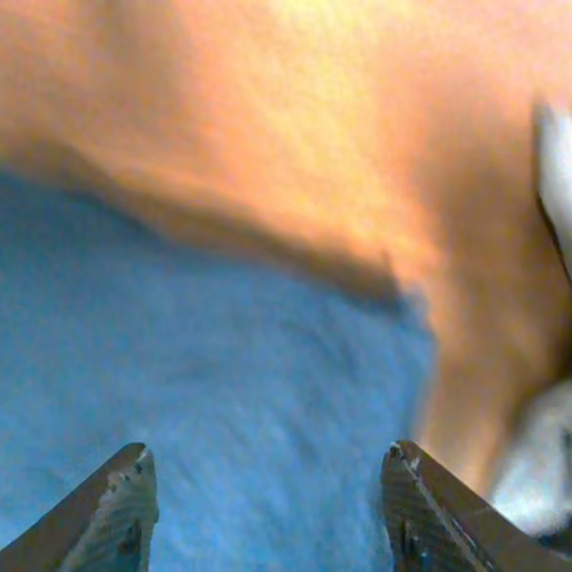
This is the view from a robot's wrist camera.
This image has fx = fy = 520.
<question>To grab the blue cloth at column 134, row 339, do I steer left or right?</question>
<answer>Left.</answer>
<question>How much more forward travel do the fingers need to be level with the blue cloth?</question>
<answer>6.1 inches.</answer>
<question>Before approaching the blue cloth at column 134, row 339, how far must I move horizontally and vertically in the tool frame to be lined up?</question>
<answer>Left: 2.7 inches, down: 2.7 inches.</answer>
